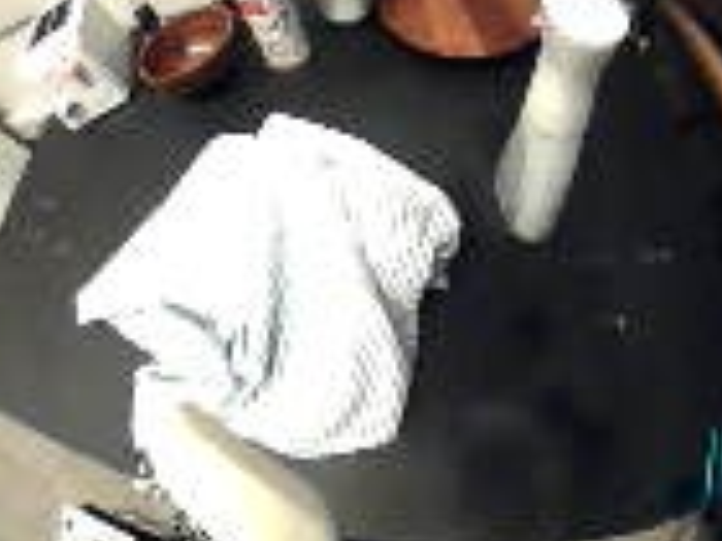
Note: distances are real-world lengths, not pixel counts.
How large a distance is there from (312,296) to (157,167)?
1.165 feet

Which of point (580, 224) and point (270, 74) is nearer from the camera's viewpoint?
point (580, 224)

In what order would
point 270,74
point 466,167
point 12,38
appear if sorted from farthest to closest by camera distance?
point 12,38 → point 270,74 → point 466,167

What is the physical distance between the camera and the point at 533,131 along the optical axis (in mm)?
299

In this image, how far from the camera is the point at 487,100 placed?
1.621ft

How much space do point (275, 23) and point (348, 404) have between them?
0.499 metres

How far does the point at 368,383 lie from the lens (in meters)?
0.384

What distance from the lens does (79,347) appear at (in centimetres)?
46.8

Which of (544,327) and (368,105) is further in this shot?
(368,105)

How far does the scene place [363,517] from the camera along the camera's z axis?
0.371m

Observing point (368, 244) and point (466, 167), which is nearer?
point (368, 244)

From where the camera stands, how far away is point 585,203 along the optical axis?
0.432 meters

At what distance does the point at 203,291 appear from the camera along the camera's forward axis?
1.518 feet

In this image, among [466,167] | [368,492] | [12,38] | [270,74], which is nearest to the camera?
[368,492]

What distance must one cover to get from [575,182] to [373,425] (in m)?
0.338

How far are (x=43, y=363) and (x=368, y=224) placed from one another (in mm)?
515

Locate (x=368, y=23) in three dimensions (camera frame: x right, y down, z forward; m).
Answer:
(0.034, -0.402, 0.576)

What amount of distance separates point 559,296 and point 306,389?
0.270 meters

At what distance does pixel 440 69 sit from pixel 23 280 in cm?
77.2

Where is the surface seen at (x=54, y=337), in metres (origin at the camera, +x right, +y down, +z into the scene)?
(-0.444, 0.128, 0.477)

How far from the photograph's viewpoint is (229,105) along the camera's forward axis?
567 millimetres

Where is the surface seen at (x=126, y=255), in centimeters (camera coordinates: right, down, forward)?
(-33.2, -1.0, 49.9)

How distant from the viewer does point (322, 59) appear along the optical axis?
56.5 centimetres
